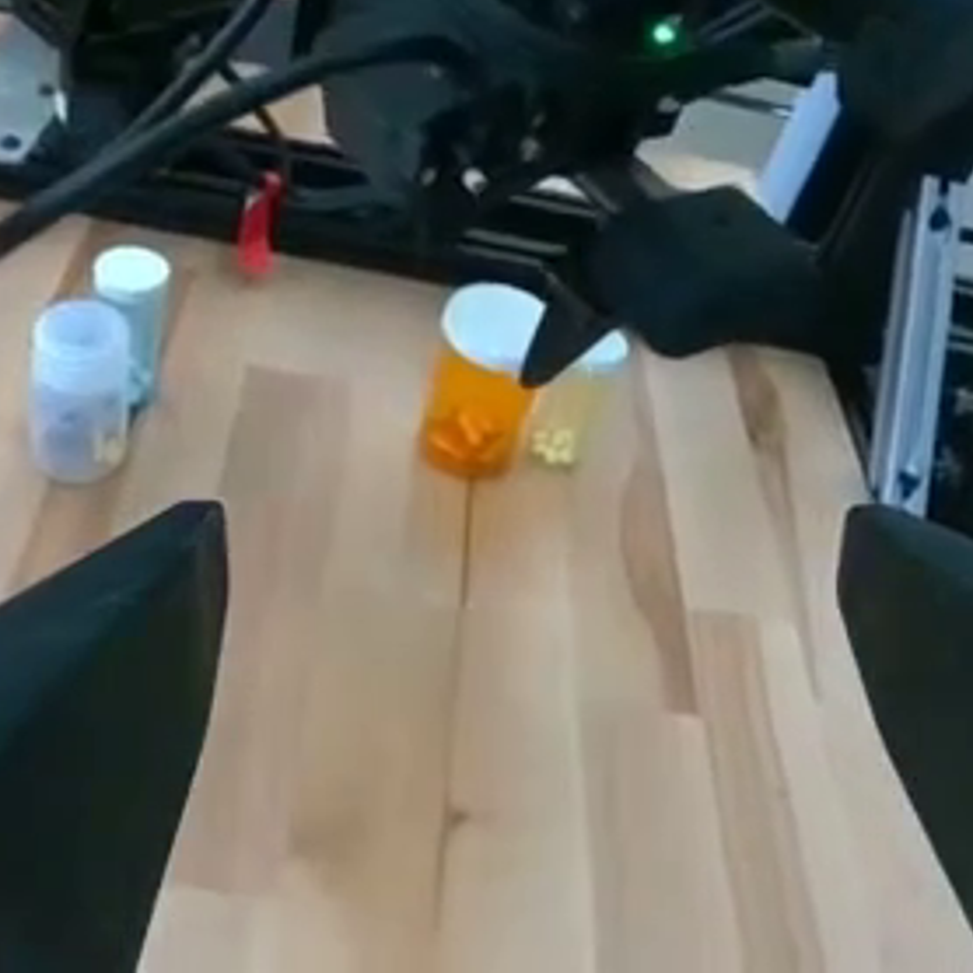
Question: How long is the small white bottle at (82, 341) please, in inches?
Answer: Roughly 2.6 inches

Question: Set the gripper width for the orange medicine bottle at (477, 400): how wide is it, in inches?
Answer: Roughly 1.4 inches

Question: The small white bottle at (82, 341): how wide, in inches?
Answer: Roughly 1.2 inches

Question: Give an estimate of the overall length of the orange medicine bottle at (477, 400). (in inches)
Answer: Roughly 3.0 inches

